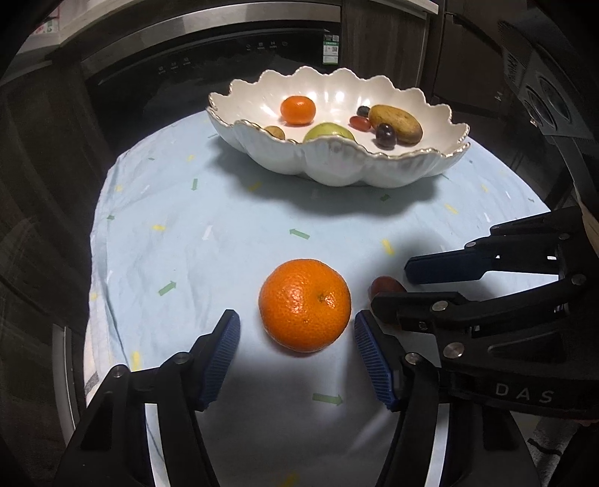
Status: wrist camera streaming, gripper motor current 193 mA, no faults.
How much farther than the mandarin at [305, 304] is the spot at pixel [391, 204] from the camera? Measure in centimeters. Answer: Roughly 8.8 centimeters.
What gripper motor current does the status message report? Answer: The reported gripper motor current is 193 mA.
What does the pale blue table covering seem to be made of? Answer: Fabric
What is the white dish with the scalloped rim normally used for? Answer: Holding or serving food
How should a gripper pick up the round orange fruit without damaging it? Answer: It should close slowly and hold the fruit with gentle pressure so the skin isn't squashed.
